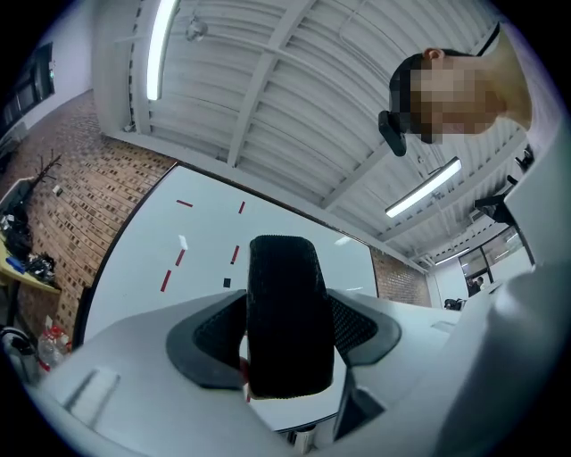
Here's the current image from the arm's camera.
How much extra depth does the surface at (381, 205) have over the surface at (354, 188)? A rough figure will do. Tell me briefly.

38 cm, approximately.

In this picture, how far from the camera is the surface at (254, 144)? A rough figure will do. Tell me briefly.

152 cm.

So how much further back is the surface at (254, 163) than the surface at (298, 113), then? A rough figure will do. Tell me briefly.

Roughly 57 cm.

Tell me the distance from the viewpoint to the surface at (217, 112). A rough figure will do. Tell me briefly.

Looks like 119 cm.

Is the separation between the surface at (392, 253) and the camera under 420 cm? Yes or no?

Yes

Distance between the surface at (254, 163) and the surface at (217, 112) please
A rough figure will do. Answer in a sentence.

It comes to 81 cm.

